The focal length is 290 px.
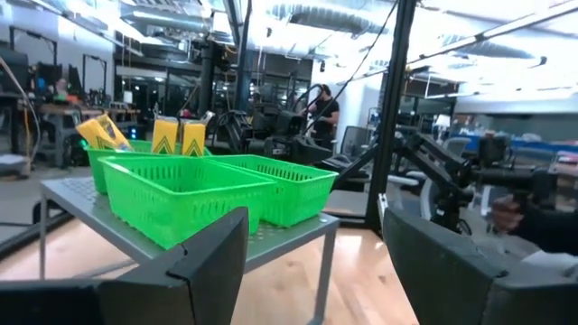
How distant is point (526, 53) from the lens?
353.3 cm

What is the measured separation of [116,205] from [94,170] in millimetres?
87

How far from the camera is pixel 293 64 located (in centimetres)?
431.4

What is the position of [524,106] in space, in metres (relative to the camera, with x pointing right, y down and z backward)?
(2.806, -0.705, -3.484)

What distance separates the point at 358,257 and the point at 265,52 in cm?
409.2

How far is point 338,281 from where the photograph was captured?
527 millimetres

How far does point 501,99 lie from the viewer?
12.007 ft

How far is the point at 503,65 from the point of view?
369.2 centimetres

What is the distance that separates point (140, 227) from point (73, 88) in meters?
5.318

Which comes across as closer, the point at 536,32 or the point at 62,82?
the point at 536,32

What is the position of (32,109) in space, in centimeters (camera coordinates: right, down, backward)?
(-322.0, -69.4, -360.1)

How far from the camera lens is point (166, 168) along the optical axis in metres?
0.352

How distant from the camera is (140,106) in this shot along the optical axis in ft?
15.784

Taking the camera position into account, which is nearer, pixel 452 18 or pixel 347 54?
pixel 452 18

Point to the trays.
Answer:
[181,193]

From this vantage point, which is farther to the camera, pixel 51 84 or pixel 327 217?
pixel 51 84

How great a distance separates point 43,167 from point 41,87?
3.662 feet

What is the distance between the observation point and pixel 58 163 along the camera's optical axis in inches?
160.35
